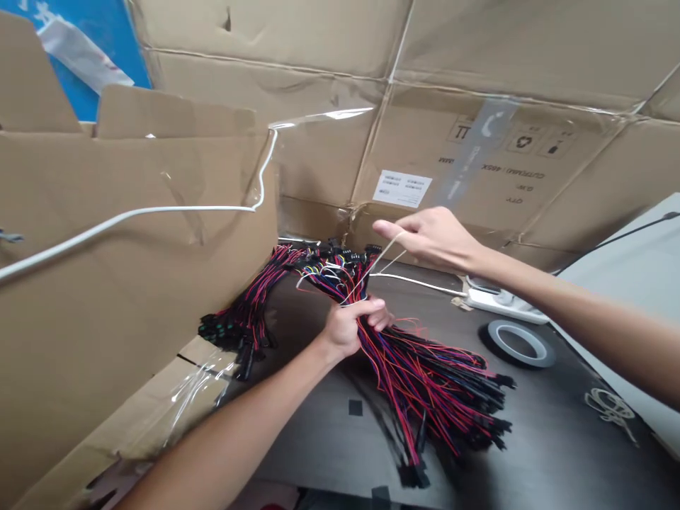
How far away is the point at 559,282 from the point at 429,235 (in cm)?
12.6

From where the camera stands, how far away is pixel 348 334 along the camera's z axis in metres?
0.269

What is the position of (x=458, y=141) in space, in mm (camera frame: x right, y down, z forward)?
(203, -259, 379)

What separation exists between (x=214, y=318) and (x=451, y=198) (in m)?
0.513

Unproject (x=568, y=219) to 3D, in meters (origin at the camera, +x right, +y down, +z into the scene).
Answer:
(0.446, -0.093, 0.434)

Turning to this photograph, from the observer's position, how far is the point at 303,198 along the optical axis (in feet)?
1.754

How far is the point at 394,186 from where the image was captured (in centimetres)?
45.7

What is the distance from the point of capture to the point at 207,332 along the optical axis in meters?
0.323

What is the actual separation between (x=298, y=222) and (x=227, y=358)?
0.418m

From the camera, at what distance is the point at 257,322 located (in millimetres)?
379

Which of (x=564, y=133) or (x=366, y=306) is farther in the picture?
(x=564, y=133)

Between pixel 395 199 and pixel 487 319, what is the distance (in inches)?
15.55

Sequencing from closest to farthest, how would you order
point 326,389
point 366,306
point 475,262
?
1. point 475,262
2. point 366,306
3. point 326,389

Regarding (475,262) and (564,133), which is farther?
(564,133)

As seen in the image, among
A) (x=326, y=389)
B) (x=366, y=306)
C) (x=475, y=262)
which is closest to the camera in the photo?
(x=475, y=262)

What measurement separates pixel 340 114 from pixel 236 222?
31.2 cm

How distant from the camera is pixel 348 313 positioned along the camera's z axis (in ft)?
0.860

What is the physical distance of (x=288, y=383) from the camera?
242 mm

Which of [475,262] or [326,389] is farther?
[326,389]

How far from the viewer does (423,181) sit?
1.434ft

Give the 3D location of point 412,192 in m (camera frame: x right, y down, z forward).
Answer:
(0.150, -0.172, 0.459)

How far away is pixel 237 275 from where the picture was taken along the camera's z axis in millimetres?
393

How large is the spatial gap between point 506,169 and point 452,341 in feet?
1.405
